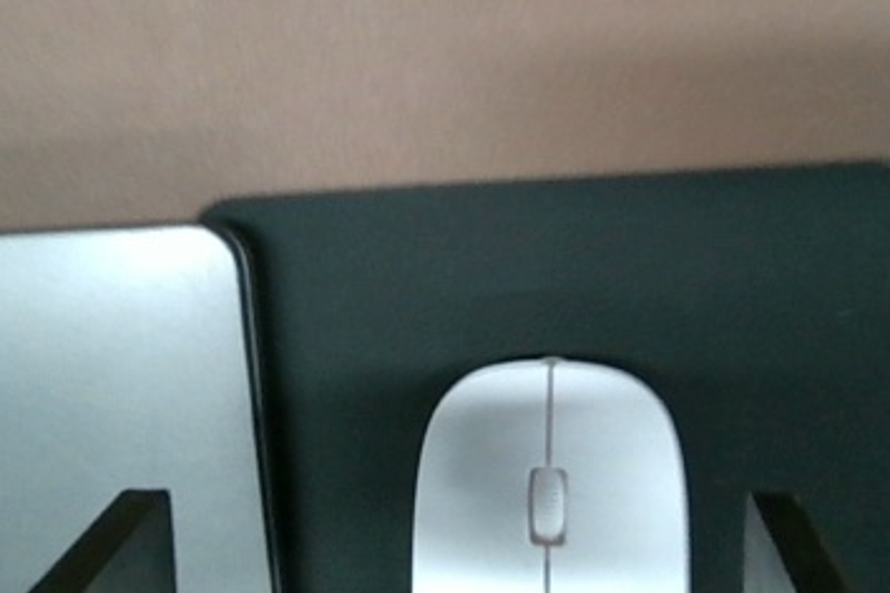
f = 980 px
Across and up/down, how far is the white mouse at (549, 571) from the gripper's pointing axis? right by 0.016 meters, then down by 0.027 meters
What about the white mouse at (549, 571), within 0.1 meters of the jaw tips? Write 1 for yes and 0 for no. 1
